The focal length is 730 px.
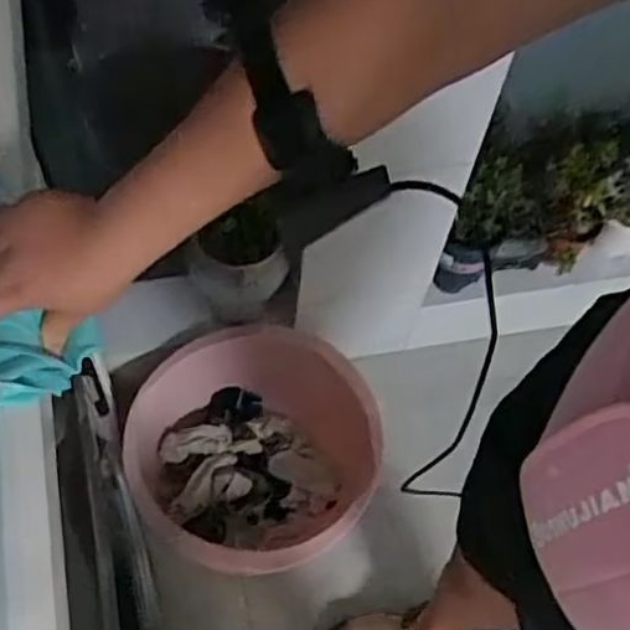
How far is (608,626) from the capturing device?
397mm

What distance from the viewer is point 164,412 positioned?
1386 millimetres

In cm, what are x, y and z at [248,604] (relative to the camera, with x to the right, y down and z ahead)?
(-11.9, 53.3, 124.4)

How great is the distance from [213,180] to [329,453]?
1.056 m

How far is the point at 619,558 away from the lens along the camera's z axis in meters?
0.372

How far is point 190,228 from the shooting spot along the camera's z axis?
1.631 ft

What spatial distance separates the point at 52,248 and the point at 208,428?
94.8cm

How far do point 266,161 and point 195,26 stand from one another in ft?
3.335

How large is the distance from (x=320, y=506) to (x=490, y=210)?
24.18 inches

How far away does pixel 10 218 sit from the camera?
1.739 ft

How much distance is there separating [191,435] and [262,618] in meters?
0.378

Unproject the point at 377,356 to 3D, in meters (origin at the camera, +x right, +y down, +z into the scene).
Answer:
(0.125, 0.105, 1.569)

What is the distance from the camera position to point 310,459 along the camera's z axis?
4.748ft

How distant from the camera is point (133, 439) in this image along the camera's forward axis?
4.405 ft

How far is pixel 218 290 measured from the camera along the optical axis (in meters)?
1.315

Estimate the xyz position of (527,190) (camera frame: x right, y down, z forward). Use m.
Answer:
(0.368, -0.194, 1.441)

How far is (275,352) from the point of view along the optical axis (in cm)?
148.0
